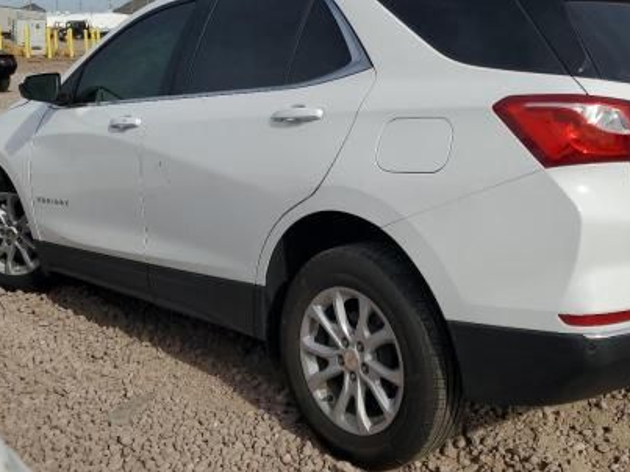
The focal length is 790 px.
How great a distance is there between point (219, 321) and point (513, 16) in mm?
1705

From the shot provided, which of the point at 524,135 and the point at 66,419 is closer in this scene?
the point at 524,135

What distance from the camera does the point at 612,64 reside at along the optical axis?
7.48ft

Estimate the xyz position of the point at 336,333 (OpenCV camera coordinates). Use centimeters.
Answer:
(8, 34, 276)

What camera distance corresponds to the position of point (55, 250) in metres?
4.28

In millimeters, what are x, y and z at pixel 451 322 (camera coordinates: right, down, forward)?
(413, 262, 2381)

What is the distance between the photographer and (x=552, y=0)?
2.37 metres

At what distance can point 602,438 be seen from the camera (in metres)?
2.89

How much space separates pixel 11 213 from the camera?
4.68 meters

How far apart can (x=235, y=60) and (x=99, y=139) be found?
924mm

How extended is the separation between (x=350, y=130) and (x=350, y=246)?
390 millimetres

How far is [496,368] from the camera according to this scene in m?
2.33

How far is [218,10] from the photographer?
345cm

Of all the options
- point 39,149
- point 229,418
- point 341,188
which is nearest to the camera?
point 341,188

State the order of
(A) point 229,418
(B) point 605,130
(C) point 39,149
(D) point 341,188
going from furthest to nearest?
(C) point 39,149
(A) point 229,418
(D) point 341,188
(B) point 605,130

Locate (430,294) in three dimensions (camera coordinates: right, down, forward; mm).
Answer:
(365, 184, 2476)

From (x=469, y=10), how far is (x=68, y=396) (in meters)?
2.30

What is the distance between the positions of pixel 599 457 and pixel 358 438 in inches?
34.3

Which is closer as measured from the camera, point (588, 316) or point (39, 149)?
point (588, 316)

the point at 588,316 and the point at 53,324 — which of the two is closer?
the point at 588,316

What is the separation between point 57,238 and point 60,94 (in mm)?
747

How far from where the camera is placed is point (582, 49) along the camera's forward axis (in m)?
2.28

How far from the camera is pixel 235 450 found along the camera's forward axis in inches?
117
